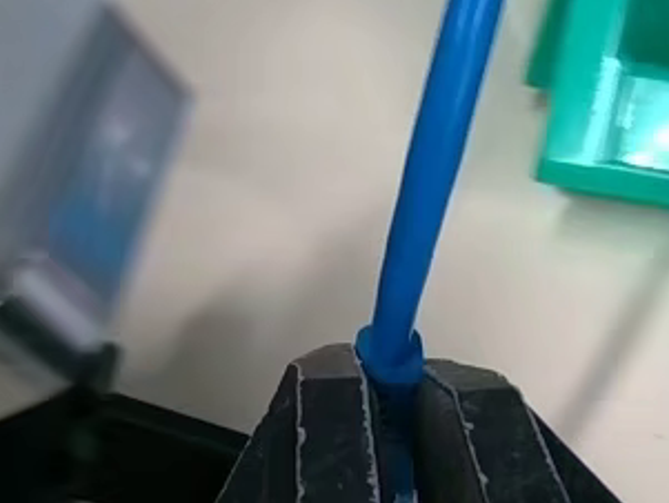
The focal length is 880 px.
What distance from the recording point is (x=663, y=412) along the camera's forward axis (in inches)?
7.48

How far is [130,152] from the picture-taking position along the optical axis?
3.81 inches

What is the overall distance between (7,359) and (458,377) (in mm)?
51

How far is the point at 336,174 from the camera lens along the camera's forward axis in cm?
22.8

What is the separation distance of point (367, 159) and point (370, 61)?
1.57 inches

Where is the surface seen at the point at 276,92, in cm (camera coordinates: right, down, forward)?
(-1.6, -4.2, 24.6)

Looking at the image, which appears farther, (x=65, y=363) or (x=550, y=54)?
(x=550, y=54)

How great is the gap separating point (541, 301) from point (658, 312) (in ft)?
0.093

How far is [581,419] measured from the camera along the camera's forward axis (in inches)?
7.37

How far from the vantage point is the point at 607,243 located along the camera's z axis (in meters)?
0.222

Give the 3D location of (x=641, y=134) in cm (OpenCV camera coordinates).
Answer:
(6.5, -2.4, 19.2)

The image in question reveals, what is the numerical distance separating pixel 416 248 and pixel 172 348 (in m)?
0.099

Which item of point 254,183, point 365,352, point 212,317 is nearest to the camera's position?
point 365,352

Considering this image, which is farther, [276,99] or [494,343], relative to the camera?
[276,99]

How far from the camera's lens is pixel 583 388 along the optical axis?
0.632 ft

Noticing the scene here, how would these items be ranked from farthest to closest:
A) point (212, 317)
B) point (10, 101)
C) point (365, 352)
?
point (212, 317)
point (365, 352)
point (10, 101)

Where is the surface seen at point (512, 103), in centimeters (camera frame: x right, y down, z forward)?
(4.9, -4.0, 25.2)

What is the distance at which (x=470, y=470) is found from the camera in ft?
0.259

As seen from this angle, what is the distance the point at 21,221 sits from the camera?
0.260 ft

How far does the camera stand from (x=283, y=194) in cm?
22.2

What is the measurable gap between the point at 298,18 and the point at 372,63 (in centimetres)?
2.8

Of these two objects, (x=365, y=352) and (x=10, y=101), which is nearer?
(x=10, y=101)

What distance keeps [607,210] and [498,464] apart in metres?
0.162
